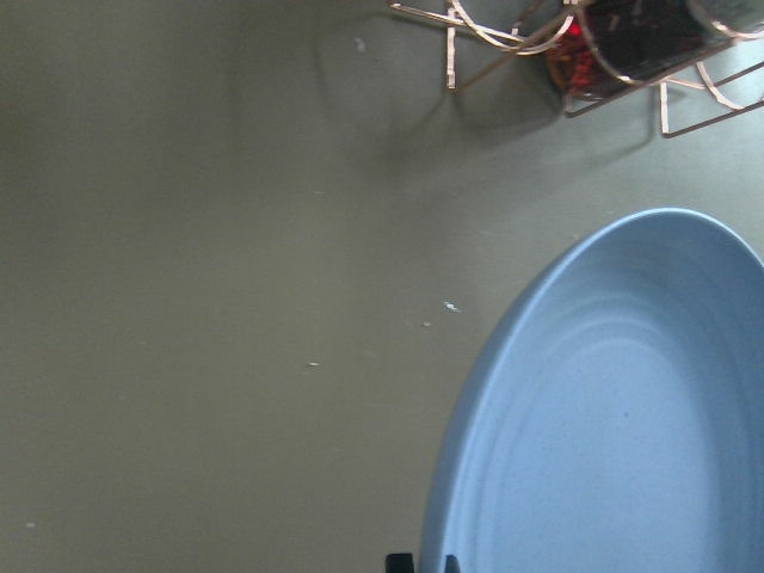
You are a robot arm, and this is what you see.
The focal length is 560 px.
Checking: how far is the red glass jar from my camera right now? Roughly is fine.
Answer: 31 cm.
